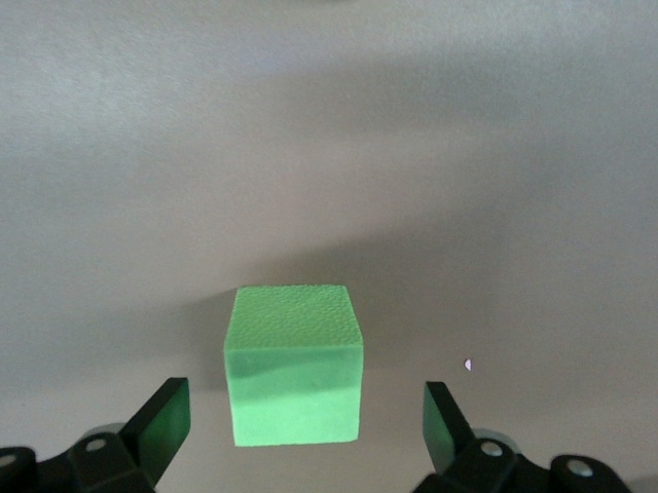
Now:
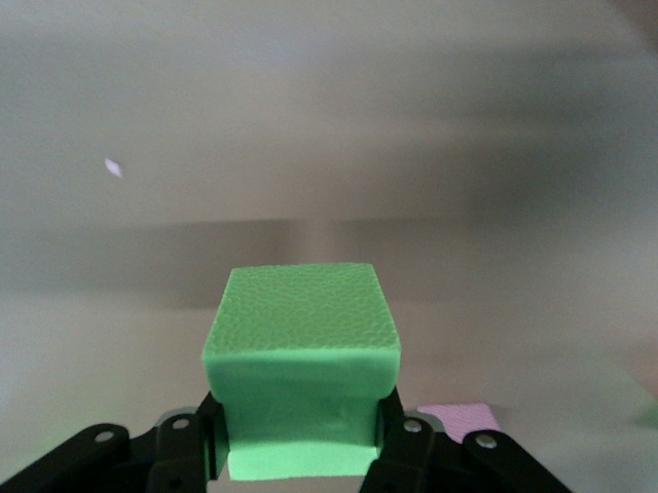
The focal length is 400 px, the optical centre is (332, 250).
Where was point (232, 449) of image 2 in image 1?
moved
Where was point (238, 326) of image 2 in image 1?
moved
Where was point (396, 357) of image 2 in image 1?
moved
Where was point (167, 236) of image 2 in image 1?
[498, 410]
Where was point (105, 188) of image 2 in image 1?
[459, 383]
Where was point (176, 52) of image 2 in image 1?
[537, 278]
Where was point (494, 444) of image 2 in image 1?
on the gripper
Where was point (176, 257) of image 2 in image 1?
[502, 424]
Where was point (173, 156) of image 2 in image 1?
[518, 350]
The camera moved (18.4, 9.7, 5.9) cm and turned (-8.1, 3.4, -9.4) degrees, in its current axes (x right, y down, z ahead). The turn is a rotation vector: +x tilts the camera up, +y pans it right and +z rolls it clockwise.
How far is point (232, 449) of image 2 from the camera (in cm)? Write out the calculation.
In image 1: it moved, so can't triangulate
Estimated depth ≈ 13.4 cm
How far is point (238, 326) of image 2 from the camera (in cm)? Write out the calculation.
In image 1: it moved, so can't triangulate
Estimated depth ≈ 13.4 cm
